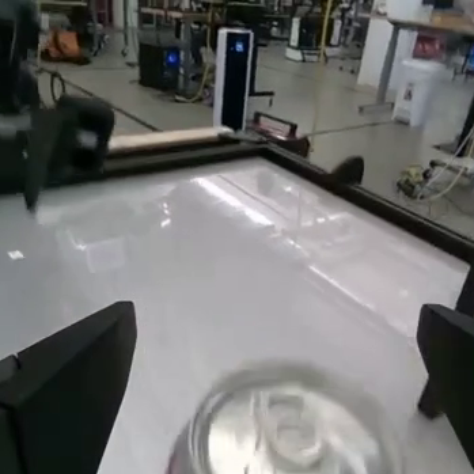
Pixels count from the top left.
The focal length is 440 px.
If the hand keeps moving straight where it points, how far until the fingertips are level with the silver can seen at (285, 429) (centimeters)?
about 10.9 cm

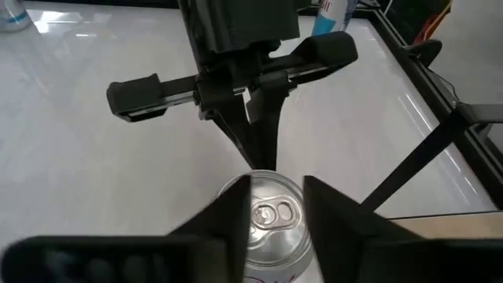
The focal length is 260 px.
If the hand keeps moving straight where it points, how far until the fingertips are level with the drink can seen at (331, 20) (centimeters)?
about 33.5 cm

